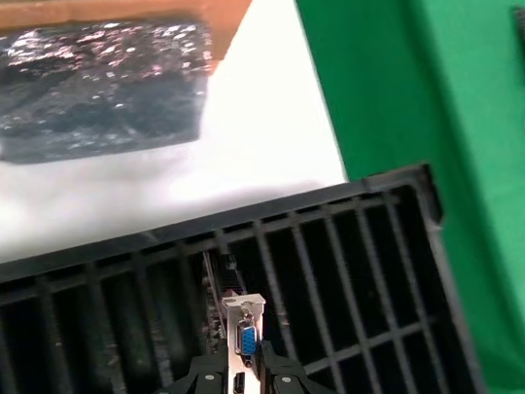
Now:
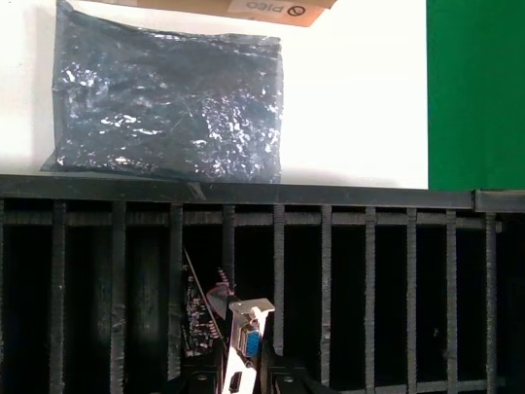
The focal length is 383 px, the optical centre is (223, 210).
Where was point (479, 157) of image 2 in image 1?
[387, 137]
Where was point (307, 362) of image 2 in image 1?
[276, 348]
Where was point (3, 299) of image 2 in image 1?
[12, 368]
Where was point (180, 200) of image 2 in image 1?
[137, 248]
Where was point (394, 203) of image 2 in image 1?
[308, 204]
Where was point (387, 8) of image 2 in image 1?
[270, 42]
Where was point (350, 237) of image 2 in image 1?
[283, 239]
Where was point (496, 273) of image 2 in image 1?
[403, 235]
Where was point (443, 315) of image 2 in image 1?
[373, 280]
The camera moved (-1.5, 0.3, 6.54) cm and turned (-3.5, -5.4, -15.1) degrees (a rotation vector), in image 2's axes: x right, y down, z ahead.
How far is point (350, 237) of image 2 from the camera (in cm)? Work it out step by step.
In image 1: (283, 239)
Lens distortion: small
Corrected for the turn = (283, 239) rotated by (3.5, 5.4, 15.1) degrees = (313, 236)
Shift in x = 313 - 350 = -37 px
Pixels from centre = 313 - 223 = 90 px
Depth = (focal length × move right - pixels from centre × move ahead) / shift = (383 × (-1.5) - 90 × 6.54) / (-37) = (-574.5 - 588.6) / (-37) = -1163.1 / (-37) = 31.4 cm
